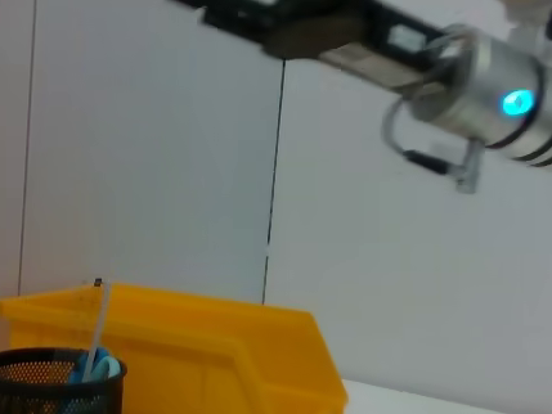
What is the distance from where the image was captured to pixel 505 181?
84.2 centimetres

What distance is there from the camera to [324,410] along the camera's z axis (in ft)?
1.77

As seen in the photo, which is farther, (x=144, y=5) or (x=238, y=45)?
(x=238, y=45)

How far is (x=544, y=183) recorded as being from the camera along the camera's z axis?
2.714 feet

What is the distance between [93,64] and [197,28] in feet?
0.54

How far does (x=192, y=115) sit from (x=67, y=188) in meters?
0.19

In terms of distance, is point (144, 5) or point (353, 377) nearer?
point (144, 5)

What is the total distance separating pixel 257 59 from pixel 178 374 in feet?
1.60

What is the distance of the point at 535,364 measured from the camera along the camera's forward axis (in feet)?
2.72

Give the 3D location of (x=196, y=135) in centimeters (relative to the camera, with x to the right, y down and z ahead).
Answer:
(-8.0, -7.2, 79.0)

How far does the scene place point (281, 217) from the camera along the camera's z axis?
941 mm

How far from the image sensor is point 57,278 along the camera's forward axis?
0.62 metres

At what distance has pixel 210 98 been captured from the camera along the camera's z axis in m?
0.81

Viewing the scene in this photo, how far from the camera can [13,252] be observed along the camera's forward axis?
1.895 ft

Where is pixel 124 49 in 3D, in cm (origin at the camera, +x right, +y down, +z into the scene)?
(-13.1, -13.6, 67.6)

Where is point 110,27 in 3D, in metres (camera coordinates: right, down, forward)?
(-0.139, -0.150, 0.657)

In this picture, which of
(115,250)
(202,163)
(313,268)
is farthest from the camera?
(313,268)

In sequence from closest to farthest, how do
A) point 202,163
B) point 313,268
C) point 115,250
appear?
1. point 115,250
2. point 202,163
3. point 313,268

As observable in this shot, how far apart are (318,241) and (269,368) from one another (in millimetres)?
339

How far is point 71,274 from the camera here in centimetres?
63.8

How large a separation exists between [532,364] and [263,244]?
0.32m

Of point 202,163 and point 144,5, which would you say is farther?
point 202,163

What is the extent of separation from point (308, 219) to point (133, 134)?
0.969 ft
